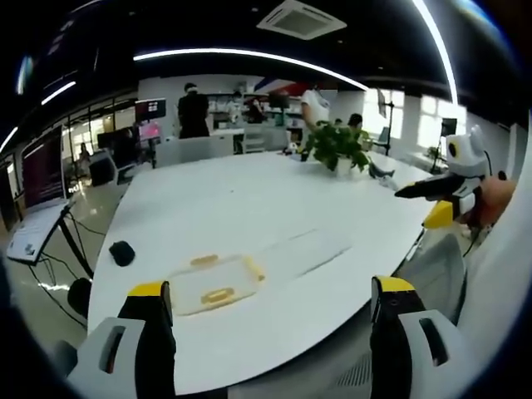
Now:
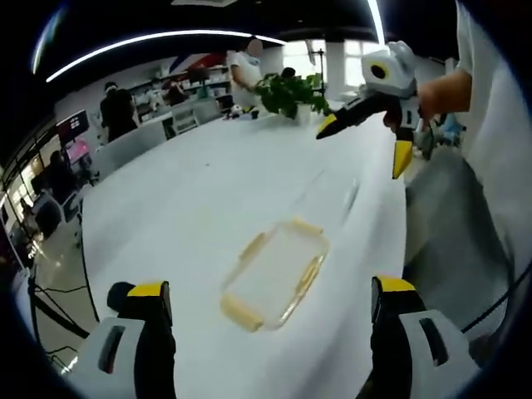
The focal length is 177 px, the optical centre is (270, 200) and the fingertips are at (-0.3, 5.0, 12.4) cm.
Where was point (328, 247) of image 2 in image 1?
[256, 292]
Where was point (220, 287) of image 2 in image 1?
[169, 274]
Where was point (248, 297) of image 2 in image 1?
[179, 289]
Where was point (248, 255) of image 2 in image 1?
[199, 265]
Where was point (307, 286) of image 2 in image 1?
[215, 304]
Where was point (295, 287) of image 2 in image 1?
[202, 297]
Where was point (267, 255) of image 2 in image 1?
[211, 272]
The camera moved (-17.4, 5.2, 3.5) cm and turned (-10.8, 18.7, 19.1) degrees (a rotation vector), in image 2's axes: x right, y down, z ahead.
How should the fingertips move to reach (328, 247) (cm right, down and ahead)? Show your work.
Match in image 1: (256, 292)
Lens distortion: small
With the camera's turn undone = (256, 292) rotated by (10.8, -18.7, -19.1) degrees = (225, 266)
Shift in x = 225 - 328 = -103 px
Pixels from centre = 225 - 270 = -45 px
Depth = (focal length * move right - pixels from centre * move ahead) / shift = (177 * (-17.4) - (-45) * 3.5) / (-103) = (-3079.8 - (-157.5)) / (-103) = -2922.3 / (-103) = 28.4 cm
Right of the camera: about 9.9 cm
Down from the camera: about 8.1 cm
Offset = (right, down, depth) - fingertips = (9.9, 8.1, 28.4) - (-0.3, 5.0, 12.4) = (10.2, 3.1, 16.0) cm
Would the fingertips close on that exact spot? no
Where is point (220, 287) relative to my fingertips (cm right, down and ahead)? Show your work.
Match in image 1: (169, 274)
Lens distortion: too large to triangulate
Depth by eye: about 23.7 cm
Right of the camera: about -7.6 cm
Down from the camera: about 13.2 cm
Offset = (right, down, depth) - fingertips = (-7.6, 13.2, 23.7) - (-0.3, 5.0, 12.4) = (-7.3, 8.2, 11.3) cm
Would the fingertips close on that exact spot? no
